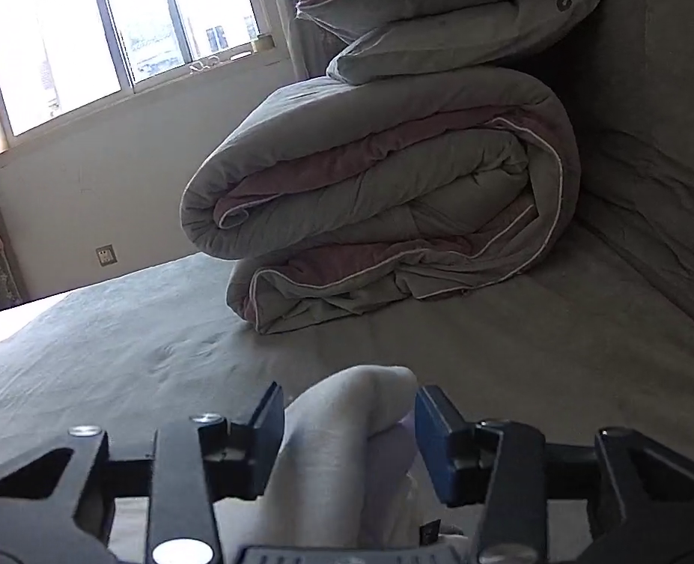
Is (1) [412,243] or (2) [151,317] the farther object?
(2) [151,317]

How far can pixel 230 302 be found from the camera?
803mm

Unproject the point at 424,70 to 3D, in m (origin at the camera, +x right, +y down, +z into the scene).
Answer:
(0.095, -0.256, 0.639)

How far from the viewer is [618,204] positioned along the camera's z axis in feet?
2.084

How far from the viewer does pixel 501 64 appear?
0.669 m

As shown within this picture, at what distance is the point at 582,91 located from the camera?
27.91 inches

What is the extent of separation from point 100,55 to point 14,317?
1.498 m

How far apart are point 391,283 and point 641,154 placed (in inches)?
14.03

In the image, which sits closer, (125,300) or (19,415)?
(19,415)

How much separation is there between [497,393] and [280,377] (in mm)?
255

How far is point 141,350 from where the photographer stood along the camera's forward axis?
819 millimetres

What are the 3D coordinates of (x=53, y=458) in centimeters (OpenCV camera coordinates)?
(-4.8, 2.9, 7.9)

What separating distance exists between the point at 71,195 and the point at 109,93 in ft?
1.630

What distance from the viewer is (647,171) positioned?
58.7cm

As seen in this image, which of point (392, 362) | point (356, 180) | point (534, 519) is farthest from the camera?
point (356, 180)

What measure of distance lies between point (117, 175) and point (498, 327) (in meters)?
2.119

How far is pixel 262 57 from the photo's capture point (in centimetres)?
213.5

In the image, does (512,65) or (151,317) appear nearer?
(512,65)

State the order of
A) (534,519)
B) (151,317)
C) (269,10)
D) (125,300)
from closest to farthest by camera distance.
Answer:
(534,519) < (151,317) < (125,300) < (269,10)

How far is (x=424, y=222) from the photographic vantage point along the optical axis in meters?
0.696

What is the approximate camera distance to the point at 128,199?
2.309 meters

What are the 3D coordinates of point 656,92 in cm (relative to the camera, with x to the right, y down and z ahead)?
(35.2, -21.2, 53.7)

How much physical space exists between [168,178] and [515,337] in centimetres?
204.0
